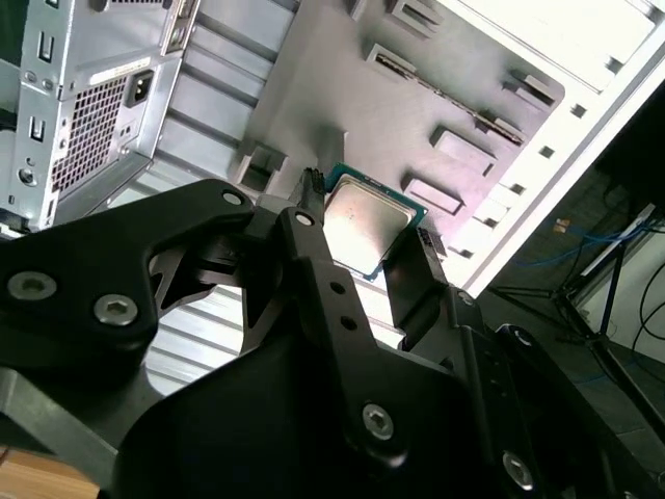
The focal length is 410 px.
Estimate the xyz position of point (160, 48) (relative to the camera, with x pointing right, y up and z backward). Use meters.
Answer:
(-0.110, 0.128, -0.263)

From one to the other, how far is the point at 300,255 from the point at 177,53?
10.69 inches

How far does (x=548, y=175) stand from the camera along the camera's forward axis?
1.216 ft

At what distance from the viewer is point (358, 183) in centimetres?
14.0

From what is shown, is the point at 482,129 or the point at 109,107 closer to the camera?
the point at 109,107

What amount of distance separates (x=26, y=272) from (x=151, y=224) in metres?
0.03

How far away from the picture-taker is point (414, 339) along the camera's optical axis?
0.411 feet

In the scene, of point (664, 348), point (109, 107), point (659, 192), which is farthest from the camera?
point (664, 348)

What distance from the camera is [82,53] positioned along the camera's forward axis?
177 millimetres

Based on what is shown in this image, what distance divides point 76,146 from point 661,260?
1.52 meters

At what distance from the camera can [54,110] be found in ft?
0.59

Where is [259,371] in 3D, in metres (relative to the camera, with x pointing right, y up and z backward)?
(-0.012, -0.021, -0.069)

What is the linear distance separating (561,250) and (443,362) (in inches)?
57.79

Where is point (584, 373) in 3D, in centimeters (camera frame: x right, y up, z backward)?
(101.6, -50.8, -163.4)

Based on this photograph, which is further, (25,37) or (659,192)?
(659,192)

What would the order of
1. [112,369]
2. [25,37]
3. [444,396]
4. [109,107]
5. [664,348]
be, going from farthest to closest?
[664,348] → [109,107] → [25,37] → [444,396] → [112,369]

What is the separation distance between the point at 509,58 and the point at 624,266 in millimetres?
1221

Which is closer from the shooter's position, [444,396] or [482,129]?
[444,396]

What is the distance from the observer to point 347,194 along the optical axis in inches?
5.55

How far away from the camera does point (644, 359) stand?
58.43 inches

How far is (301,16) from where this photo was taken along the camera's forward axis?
11.95 inches

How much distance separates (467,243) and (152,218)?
1.201 ft

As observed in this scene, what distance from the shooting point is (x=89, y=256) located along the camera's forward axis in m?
0.07
